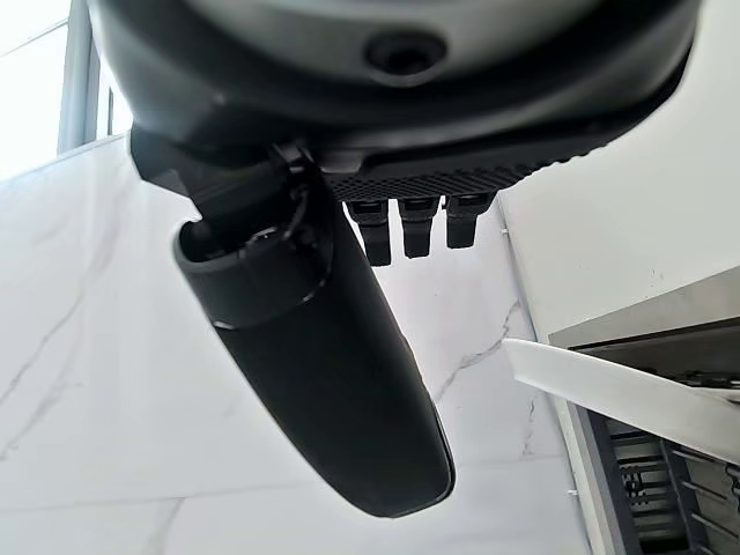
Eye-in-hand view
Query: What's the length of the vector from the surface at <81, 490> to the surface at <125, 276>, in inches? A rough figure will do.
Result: Around 15 inches
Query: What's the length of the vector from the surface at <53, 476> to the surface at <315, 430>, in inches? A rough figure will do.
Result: Around 33 inches
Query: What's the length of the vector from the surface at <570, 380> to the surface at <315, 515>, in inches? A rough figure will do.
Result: Around 17 inches
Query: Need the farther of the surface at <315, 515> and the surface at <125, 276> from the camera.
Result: The surface at <125, 276>
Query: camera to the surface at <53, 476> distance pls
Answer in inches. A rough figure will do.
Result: Around 24 inches
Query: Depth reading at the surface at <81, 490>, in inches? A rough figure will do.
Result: Around 24 inches
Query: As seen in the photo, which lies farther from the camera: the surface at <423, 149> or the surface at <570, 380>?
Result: The surface at <570, 380>
